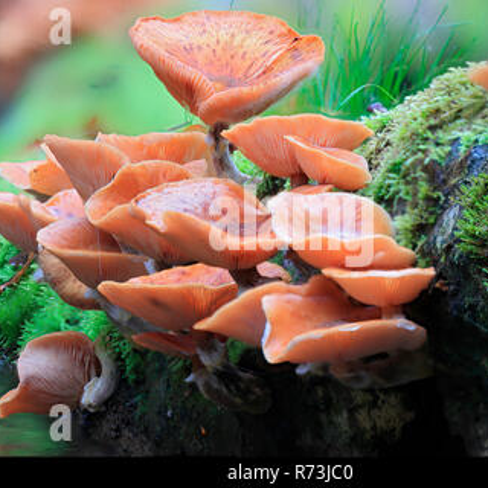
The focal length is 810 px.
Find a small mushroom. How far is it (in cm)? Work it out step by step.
Location: (331, 328)
Opposite edges: (266, 325), (426, 336)
Apparent size = sqrt((426 - 266)^2 + (336 - 325)^2) = 160 px
Real size ≈ 5.2 cm
Distance from the camera = focal length * real size / apparent size = 810 * 5.2 / 160 = 26.3 cm
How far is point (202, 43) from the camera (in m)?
0.36
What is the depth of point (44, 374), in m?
0.35
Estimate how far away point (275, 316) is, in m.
0.26
